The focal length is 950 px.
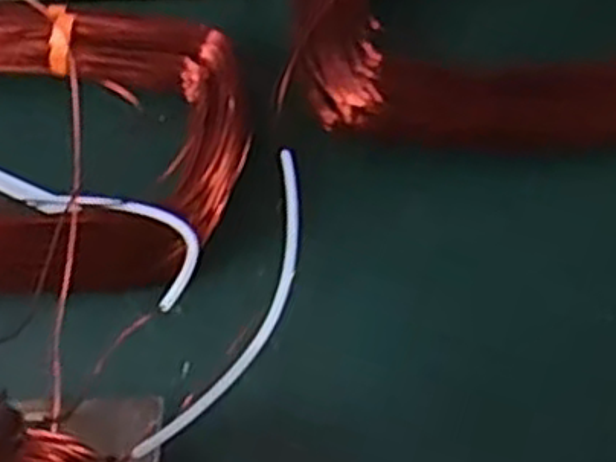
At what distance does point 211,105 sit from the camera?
13.66 inches

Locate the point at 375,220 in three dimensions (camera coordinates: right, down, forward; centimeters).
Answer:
(2.4, -0.4, 33.7)

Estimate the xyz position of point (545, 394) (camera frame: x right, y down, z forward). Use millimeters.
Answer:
(79, 54, 313)

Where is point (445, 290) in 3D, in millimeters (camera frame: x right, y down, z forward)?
(48, 21, 329)

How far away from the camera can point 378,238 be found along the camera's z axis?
33.4 centimetres

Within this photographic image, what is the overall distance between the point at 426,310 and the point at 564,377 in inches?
2.03

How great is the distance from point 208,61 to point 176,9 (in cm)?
4.8

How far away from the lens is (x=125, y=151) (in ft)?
1.21

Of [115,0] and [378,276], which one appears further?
[115,0]

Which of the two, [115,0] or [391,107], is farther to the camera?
[115,0]

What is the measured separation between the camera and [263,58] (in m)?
0.36

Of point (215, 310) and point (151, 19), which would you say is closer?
point (215, 310)

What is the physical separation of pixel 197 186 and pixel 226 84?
0.139 ft

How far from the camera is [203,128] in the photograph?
34.3 cm

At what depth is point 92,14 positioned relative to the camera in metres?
0.38

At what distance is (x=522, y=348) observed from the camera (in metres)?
0.32

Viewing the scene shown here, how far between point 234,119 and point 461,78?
86mm

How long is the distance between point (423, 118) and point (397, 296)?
0.07 metres

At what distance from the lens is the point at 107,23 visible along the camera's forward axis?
0.38 metres

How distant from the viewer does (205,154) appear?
1.110 feet

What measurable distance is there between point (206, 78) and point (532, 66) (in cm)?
12.2
